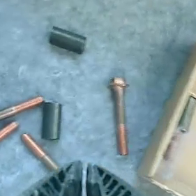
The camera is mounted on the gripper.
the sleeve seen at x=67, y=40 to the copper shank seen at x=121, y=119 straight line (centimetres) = 9
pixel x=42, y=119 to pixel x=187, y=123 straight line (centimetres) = 14
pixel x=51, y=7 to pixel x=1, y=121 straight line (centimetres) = 13
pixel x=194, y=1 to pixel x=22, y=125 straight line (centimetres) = 23
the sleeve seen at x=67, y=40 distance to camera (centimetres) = 31
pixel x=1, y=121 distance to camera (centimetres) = 30
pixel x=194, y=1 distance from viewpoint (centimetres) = 35
